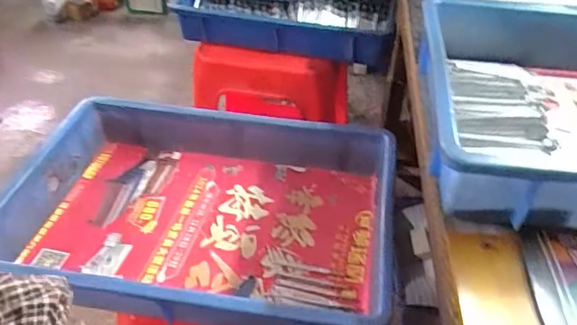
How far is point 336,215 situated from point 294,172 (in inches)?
3.82

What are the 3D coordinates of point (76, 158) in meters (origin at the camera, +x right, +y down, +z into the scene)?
(-0.287, -0.006, 0.651)

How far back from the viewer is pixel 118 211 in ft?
2.009

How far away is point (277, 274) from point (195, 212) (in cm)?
14.4

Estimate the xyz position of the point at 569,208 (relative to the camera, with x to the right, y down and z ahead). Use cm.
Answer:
(21.7, 3.5, 35.0)

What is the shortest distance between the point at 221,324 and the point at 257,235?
5.29 inches

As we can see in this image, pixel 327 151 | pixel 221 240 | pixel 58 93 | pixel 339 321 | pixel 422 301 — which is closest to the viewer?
pixel 339 321

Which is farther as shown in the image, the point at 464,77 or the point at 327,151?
the point at 327,151

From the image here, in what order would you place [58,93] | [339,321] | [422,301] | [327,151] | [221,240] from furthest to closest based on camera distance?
1. [58,93]
2. [422,301]
3. [327,151]
4. [221,240]
5. [339,321]

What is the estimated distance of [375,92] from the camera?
5.479 ft

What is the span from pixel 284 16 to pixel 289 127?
384 mm

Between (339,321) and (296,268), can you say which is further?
(296,268)

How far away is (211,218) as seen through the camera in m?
0.604

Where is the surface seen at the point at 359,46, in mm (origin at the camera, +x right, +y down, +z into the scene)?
(137, -222, 892)

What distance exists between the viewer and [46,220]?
1.954ft

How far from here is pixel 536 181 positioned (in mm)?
330

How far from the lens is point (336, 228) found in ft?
1.933

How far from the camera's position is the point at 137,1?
2197mm

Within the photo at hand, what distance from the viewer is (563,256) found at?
0.354 metres

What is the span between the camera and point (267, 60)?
915 millimetres

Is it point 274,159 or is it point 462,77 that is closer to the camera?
point 462,77

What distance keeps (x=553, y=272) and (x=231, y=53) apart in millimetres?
717

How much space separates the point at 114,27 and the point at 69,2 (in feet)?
1.043
